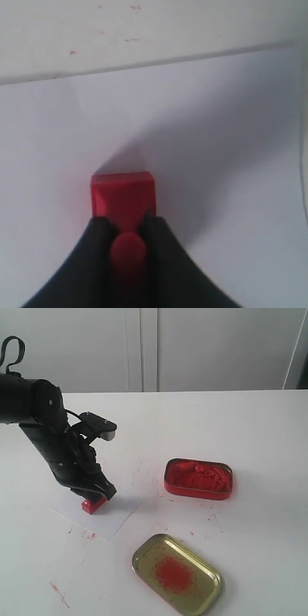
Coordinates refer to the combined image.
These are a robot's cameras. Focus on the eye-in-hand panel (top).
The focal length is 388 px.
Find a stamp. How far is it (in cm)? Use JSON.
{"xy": [121, 196], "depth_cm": 11.5}
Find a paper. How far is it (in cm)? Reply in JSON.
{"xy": [5, 175], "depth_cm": 12.6}
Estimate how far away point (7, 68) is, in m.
0.121
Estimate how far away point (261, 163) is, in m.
0.131
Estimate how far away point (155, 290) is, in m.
0.090
